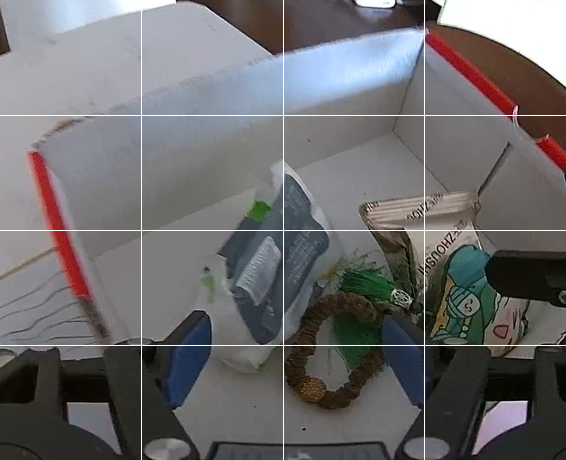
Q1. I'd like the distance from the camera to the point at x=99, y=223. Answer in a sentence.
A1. The depth of the point at x=99, y=223 is 260 millimeters.

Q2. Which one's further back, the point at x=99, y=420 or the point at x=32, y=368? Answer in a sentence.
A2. As for the point at x=99, y=420 and the point at x=32, y=368, the farther away is the point at x=99, y=420.

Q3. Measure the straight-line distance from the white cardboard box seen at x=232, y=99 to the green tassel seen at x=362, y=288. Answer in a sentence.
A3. The estimated distance from the green tassel seen at x=362, y=288 to the white cardboard box seen at x=232, y=99 is 135 millimeters.

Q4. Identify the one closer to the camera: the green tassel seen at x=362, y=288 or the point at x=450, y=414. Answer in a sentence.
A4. Weighing the green tassel seen at x=362, y=288 against the point at x=450, y=414 for camera distance, the nearer is the point at x=450, y=414.

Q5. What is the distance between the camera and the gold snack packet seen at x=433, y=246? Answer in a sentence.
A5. The range from the camera to the gold snack packet seen at x=433, y=246 is 260 millimeters.

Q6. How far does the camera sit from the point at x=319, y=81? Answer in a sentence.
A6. From the lens, the point at x=319, y=81 is about 279 millimeters away.

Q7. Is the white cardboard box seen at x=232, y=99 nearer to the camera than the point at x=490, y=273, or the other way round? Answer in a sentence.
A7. Between the point at x=490, y=273 and the white cardboard box seen at x=232, y=99, the one closer to the camera is the point at x=490, y=273.

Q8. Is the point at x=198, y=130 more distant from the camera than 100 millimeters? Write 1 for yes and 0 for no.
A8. 1

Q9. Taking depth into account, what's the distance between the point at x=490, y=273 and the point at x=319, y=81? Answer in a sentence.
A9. The vector from the point at x=490, y=273 to the point at x=319, y=81 has a length of 178 millimeters.

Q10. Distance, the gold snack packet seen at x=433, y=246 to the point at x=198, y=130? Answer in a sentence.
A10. As the crow flies, the gold snack packet seen at x=433, y=246 to the point at x=198, y=130 is 158 millimeters.

